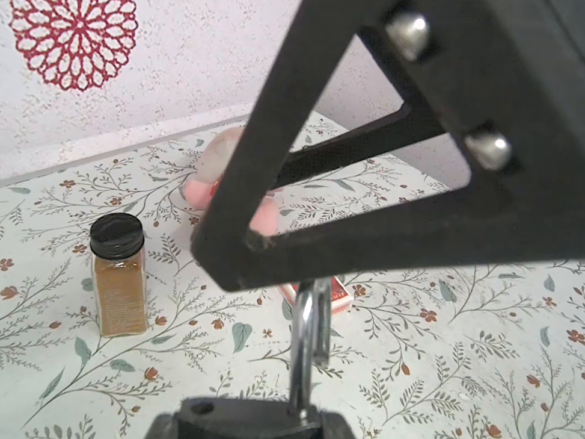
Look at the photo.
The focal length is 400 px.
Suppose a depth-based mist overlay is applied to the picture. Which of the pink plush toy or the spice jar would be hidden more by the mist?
the pink plush toy
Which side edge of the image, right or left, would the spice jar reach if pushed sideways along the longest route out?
right
